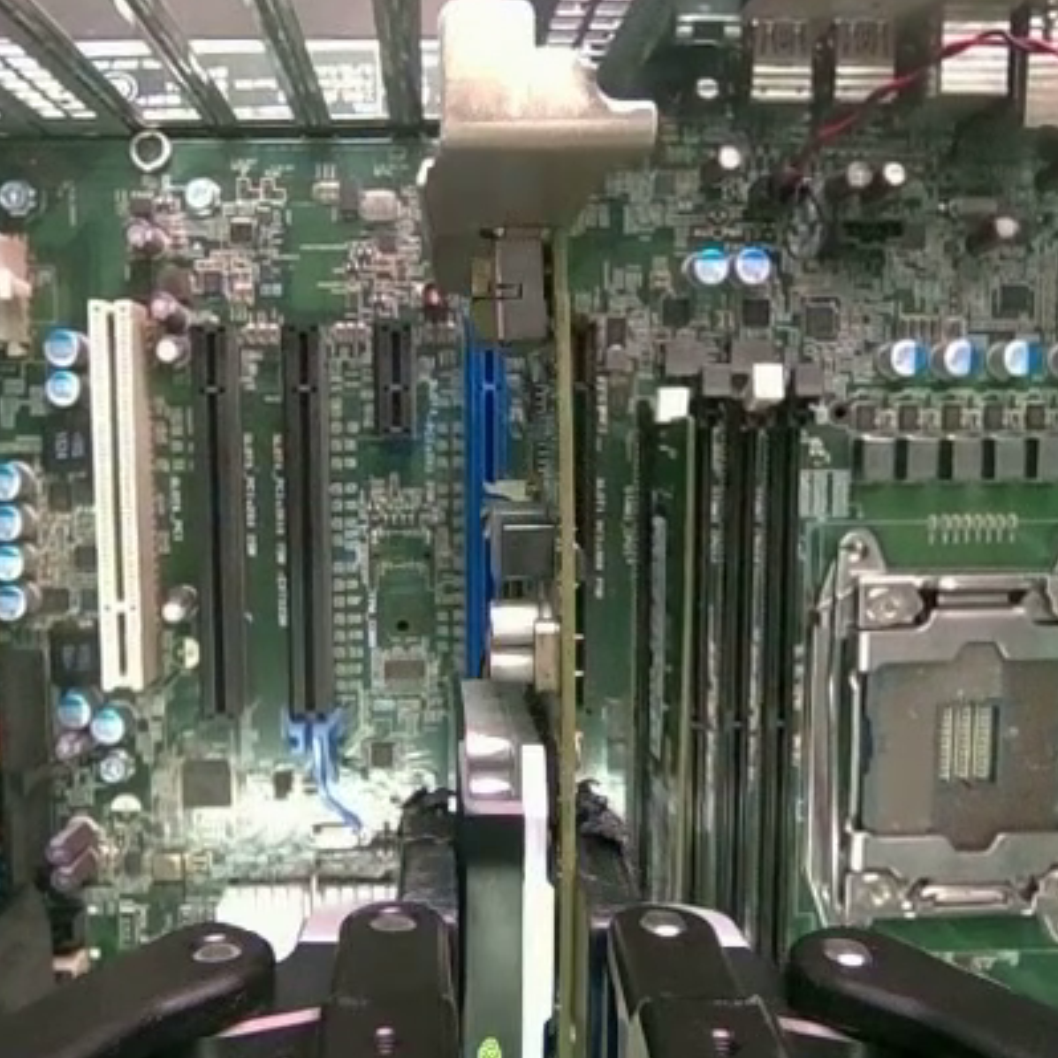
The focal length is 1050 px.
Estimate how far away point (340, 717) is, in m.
0.243
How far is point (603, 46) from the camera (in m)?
0.182
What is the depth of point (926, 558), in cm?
24.6
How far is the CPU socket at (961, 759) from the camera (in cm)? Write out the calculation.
Real size: about 8.3 cm
Edges: (957, 913), (966, 574)
Apparent size = sqrt((966 - 957)^2 + (913 - 574)^2) = 339 px
Depth = focal length * real size / apparent size = 1050 * 8.3 / 339 = 25.7 cm
